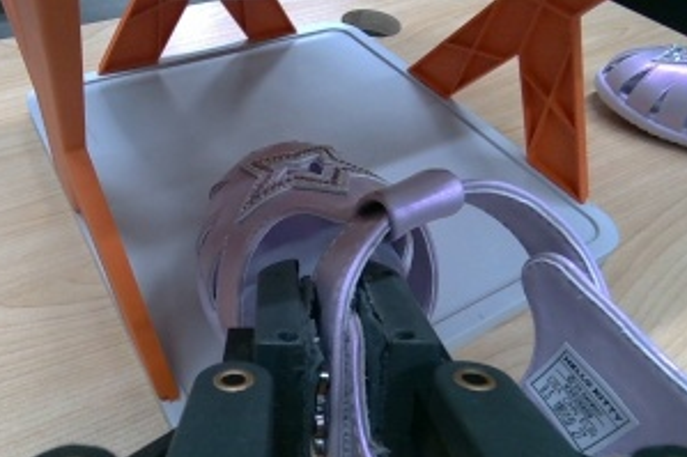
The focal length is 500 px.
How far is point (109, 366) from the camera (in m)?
0.200
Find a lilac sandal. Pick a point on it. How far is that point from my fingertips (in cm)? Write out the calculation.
Where the fingertips would meet: at (316, 306), depth ~ 11.4 cm
Lilac sandal: at (665, 86), depth ~ 30.5 cm
Ahead = object depth - fingertip depth = 30.5 - 11.4 = 19.1 cm
Right of the fingertips ~ 23.2 cm
Down from the fingertips ~ -12.3 cm
Distance = sqrt(ahead**2 + right**2 + down**2) = sqrt(19.1**2 + 23.2**2 + (-12.3)**2) = 32.5 cm
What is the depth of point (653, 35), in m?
0.428
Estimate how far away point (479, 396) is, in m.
0.068
